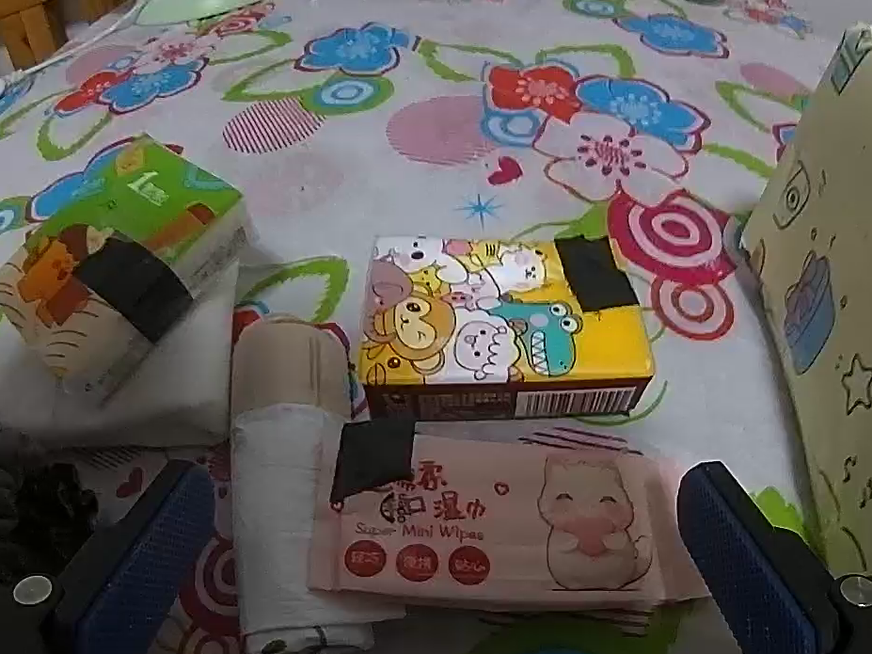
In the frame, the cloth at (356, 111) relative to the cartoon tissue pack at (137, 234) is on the right.
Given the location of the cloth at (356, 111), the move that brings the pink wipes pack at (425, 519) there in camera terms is 4.0 cm to the left, 14.2 cm up and 15.7 cm forward.
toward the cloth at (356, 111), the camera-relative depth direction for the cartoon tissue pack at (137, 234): farther
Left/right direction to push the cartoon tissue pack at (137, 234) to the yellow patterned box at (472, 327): right.
